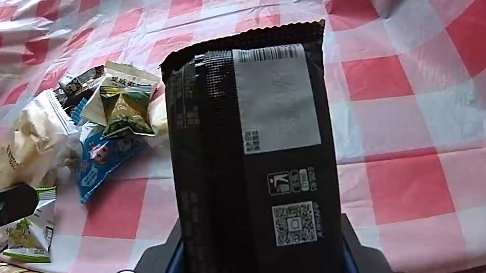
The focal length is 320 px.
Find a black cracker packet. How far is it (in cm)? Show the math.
Pixel: (249, 119)
Edge pixels: (179, 216), (339, 196)
Size in the image = √((339 − 179)² + (216 − 196)²) = 161 px
True size ≈ 5.1 cm
Depth = focal length × true size ÷ size in the image = 320 × 5.1 ÷ 161 = 10.1 cm
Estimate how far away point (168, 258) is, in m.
0.088
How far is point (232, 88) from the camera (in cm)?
10.0
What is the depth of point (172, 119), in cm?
10.3
